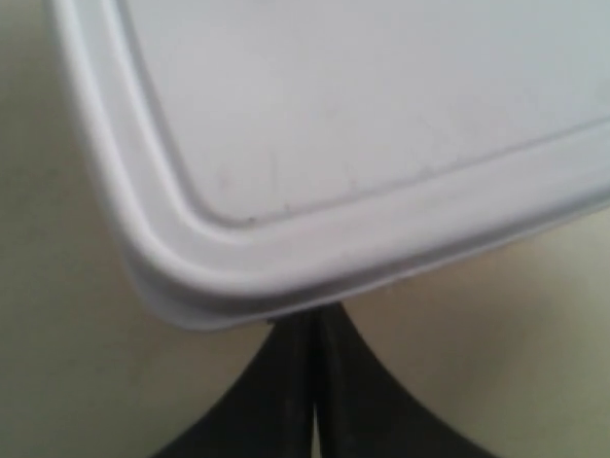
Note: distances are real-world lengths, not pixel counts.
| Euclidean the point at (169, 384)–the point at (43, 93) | 103 mm |
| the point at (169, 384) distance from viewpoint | 144 mm |
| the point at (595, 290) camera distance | 162 mm |
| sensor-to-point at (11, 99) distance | 165 mm |
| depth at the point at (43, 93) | 167 mm |
